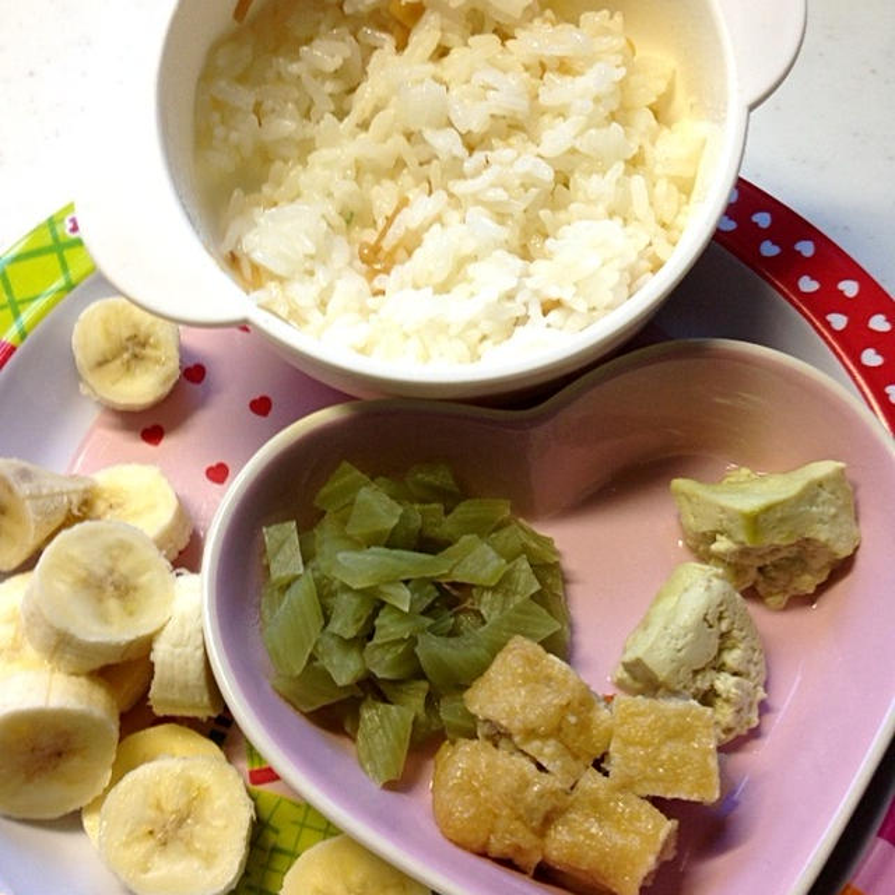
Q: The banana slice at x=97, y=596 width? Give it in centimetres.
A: It's about 2.8 cm across.
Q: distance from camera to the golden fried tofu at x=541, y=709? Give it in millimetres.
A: The depth is 320 mm.
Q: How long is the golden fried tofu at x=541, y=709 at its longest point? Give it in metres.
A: It measures roughly 0.026 m.
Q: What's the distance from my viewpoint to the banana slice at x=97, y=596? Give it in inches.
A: Somewhere near 13.4 in.
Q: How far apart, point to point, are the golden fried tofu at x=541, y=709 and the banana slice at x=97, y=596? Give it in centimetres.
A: It comes to 9.0 cm.
